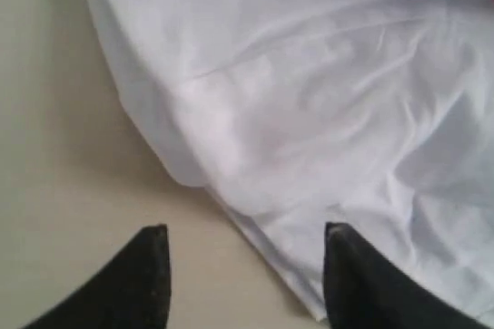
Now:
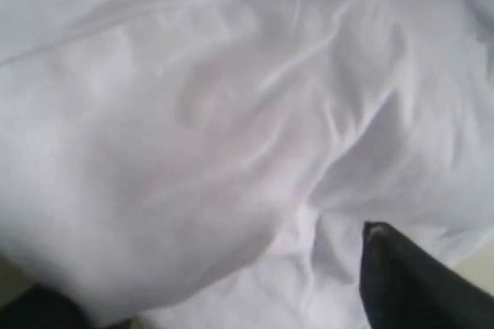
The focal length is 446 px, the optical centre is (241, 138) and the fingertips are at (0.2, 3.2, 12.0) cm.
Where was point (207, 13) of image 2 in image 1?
[317, 44]
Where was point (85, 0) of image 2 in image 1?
[243, 39]
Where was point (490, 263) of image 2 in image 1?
out of view
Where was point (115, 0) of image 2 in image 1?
[261, 39]
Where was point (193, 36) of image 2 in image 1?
[308, 59]
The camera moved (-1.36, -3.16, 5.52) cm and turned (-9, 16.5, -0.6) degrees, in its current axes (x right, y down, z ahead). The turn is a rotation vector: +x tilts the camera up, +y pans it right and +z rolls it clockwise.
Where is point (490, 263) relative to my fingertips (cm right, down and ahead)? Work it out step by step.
Match in image 1: out of view, so can't triangulate
Depth ≈ 26.6 cm
Right of the camera ≈ 14.7 cm
Down from the camera ≈ 7.4 cm
From the fingertips = (right, down, depth) − fingertips = (14.7, 7.4, 26.6) − (0.2, 3.2, 12.0) = (14.5, 4.2, 14.6) cm
Between the fingers? no
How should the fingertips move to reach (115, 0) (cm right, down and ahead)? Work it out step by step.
Match in image 1: (261, 39)
Lens distortion: small
Corrected for the turn = (261, 39) rotated by (9, -16.5, 0.6) degrees = (129, -43)
Shift in y = -43 − 0 = -43 px
Pixels from centre = -43 − 138 = -181 px
Depth = (focal length × move down − pixels from centre × move ahead) / shift = (446 × (-3.16) − (-181) × 5.52) / (-43) = (-1409.36 − (-999.12)) / (-43) = -410.24 / (-43) = 9.5 cm
Right of the camera = (x − centre x) × depth / focal length = (115 − 241) × 9.5 / 446 = -2.7 cm
Down from the camera = (y − centre y) × depth / focal length = (0 − 138) × 9.5 / 446 = -2.9 cm
From the fingertips = (right, down, depth) − fingertips = (-2.7, -2.9, 9.5) − (0.2, 3.2, 12.0) = (-2.9, -6.1, -2.5) cm
Between the fingers? no
